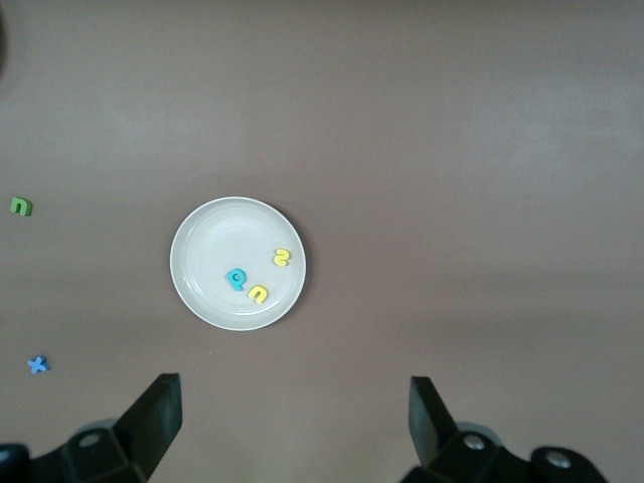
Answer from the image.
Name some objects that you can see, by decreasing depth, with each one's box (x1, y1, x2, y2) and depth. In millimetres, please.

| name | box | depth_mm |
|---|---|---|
| blue letter x | [27, 356, 49, 374] | 614 |
| white plate | [170, 197, 306, 331] | 583 |
| green letter n | [11, 197, 32, 216] | 576 |

